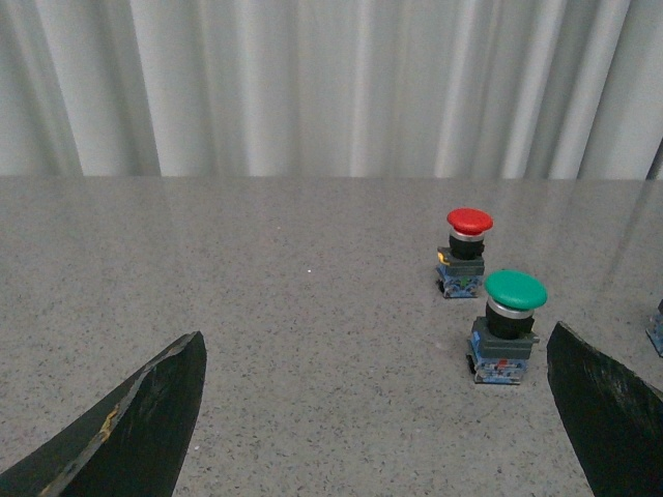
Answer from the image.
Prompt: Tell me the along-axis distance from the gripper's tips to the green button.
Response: 12.9 centimeters.

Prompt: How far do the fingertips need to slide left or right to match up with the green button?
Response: Right 10.1 centimeters.

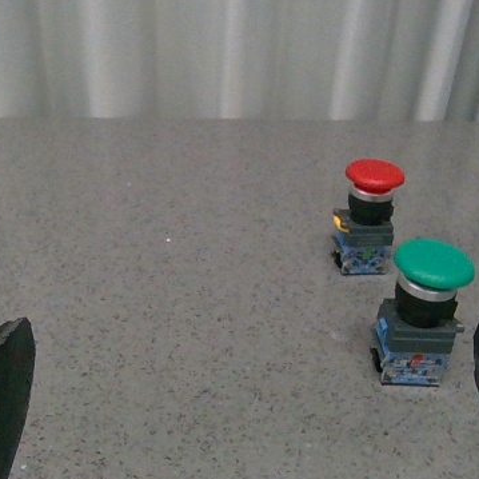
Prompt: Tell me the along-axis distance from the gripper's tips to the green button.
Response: 13.0 centimeters.

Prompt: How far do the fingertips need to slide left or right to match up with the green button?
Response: Right 10.1 centimeters.

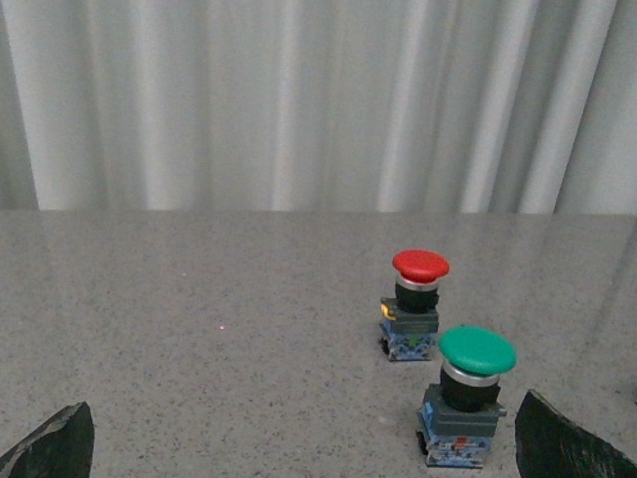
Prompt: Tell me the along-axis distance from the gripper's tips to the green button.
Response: 12.9 centimeters.

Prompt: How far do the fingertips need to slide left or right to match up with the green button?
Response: Right 10.1 centimeters.

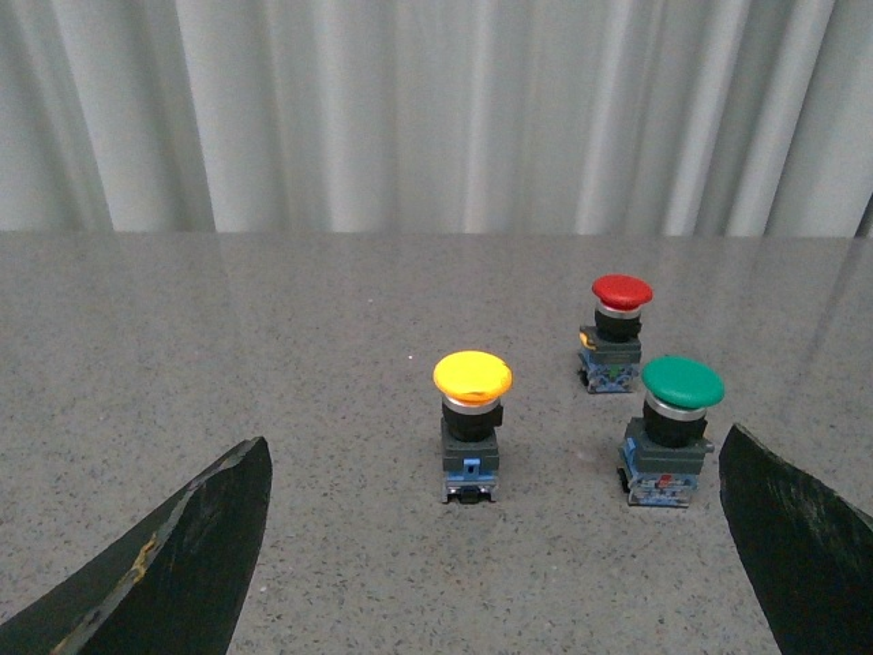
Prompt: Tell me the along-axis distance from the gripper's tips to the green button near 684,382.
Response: 12.8 centimeters.

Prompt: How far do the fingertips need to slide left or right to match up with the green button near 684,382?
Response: Right 10.5 centimeters.

